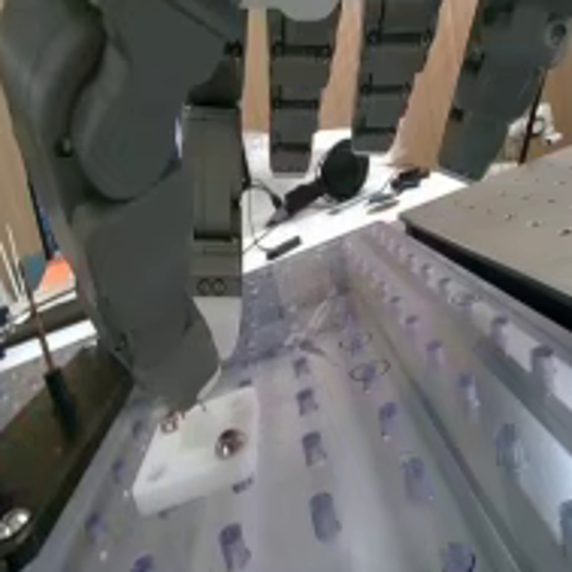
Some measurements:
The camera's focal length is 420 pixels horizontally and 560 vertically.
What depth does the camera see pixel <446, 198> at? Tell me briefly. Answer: 35.2 centimeters.
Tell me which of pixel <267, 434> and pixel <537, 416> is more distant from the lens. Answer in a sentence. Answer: Pixel <267, 434> sits farther back.
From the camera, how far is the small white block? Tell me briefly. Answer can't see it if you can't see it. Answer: 13.2 centimeters or so.
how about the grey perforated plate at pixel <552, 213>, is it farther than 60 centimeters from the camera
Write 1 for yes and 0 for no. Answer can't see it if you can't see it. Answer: 0
